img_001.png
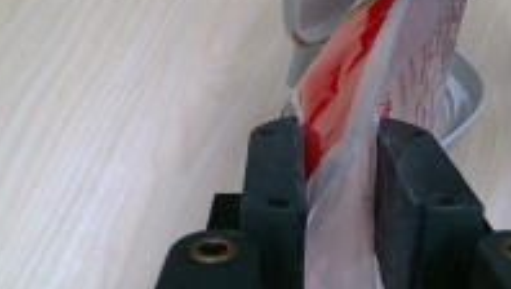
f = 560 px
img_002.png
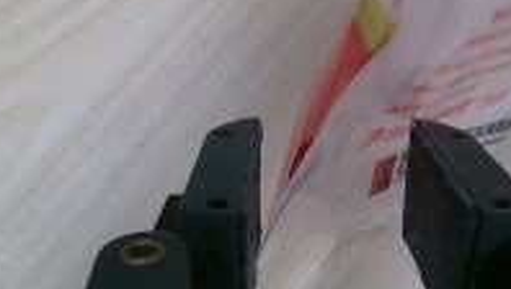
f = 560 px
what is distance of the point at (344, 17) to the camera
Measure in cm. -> The camera is 20.2 cm from the point at (344, 17).
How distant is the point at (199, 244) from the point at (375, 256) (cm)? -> Looks like 9.5 cm.
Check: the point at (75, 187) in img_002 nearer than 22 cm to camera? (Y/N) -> Y.
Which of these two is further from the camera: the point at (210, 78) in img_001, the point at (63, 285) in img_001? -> The point at (210, 78) in img_001 is farther.
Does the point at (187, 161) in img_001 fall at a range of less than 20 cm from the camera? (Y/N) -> N.
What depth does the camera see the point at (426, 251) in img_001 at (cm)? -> Its depth is about 7.9 cm.
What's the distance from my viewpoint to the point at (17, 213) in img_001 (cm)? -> 35.7 cm from the camera.
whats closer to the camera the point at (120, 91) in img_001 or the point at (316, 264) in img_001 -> It's the point at (316, 264) in img_001.
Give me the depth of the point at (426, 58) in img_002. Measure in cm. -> It's 11.4 cm away.
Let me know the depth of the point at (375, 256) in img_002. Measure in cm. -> It's 16.1 cm away.
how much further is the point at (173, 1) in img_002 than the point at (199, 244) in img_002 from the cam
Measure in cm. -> The point at (173, 1) in img_002 is 11.7 cm farther back.
